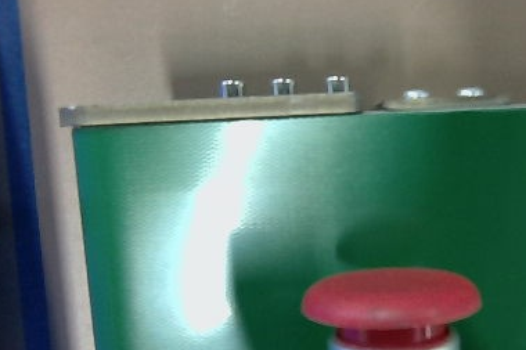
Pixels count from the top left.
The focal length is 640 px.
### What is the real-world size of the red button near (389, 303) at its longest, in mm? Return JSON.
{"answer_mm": 40}

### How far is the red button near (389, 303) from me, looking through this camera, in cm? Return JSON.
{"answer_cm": 13.6}

